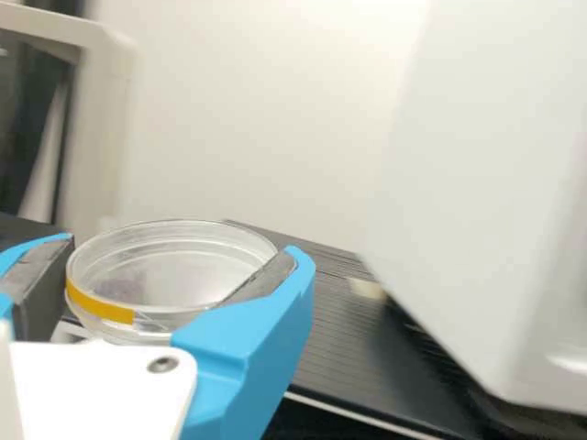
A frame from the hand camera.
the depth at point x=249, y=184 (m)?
1.054 m.
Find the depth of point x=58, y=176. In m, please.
1.108 m.
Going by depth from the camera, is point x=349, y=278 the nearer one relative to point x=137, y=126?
Yes.
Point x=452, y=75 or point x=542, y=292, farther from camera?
Point x=452, y=75.
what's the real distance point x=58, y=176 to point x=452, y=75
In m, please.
1.045 m.
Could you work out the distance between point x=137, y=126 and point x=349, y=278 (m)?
0.734 m.
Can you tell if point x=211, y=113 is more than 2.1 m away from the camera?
No.
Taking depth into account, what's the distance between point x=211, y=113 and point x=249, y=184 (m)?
0.200 m.
